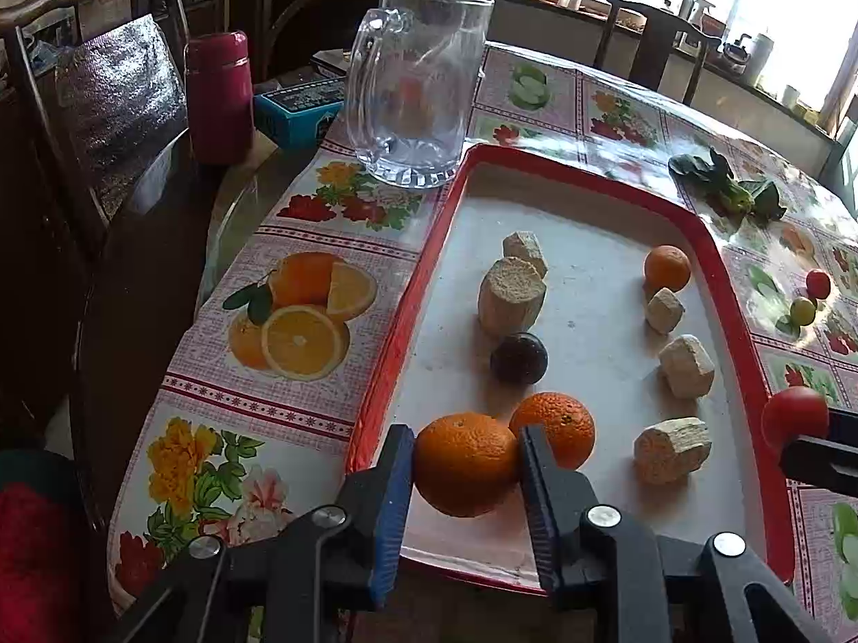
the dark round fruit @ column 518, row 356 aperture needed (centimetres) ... 2.8
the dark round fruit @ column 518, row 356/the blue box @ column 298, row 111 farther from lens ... blue box
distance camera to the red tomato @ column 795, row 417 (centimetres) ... 12.8
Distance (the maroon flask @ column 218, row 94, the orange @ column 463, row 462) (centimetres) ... 38.6
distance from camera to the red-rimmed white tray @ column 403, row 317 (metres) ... 0.188
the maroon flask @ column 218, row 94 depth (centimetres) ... 29.7
